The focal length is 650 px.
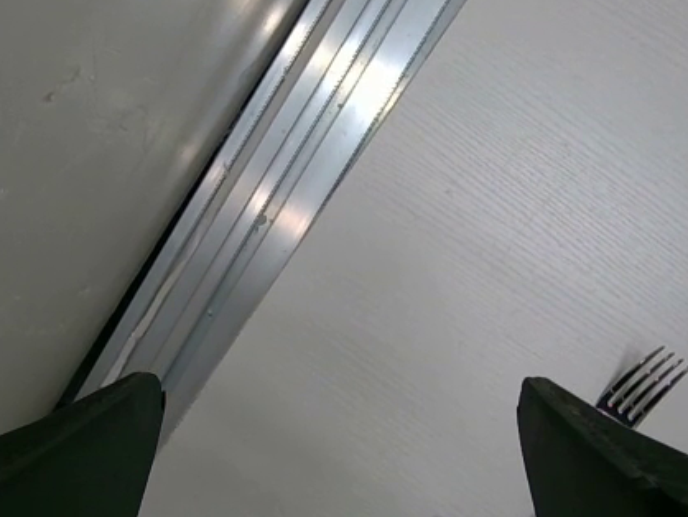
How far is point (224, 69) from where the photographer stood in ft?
1.196

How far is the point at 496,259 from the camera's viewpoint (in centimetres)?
36.1

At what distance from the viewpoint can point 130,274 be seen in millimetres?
420

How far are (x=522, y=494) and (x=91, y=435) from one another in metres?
0.302

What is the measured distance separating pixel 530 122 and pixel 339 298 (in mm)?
144

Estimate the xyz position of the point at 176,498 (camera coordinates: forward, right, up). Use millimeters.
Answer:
(369, -98, -140)

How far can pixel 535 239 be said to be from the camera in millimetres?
360

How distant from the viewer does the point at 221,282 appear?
1.289ft

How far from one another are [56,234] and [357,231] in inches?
6.16

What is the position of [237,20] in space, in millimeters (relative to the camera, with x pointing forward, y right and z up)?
(343, -54, 121)

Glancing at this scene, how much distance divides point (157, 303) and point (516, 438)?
0.772 ft

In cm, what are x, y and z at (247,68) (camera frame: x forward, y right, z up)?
(39.8, -5.7, 11.3)

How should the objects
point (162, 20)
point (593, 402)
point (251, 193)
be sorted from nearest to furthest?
point (162, 20) < point (593, 402) < point (251, 193)

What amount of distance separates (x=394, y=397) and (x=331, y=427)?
0.040 meters

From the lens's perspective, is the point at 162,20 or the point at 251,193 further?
the point at 251,193

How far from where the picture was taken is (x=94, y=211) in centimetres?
31.2

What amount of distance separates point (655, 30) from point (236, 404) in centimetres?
31.3

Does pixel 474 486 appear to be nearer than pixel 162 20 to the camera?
No

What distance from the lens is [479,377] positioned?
1.178 feet

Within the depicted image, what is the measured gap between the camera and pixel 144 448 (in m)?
0.138

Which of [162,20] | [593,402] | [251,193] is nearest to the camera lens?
[162,20]

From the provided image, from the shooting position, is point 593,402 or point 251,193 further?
point 251,193

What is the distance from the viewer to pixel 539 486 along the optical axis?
0.127 meters
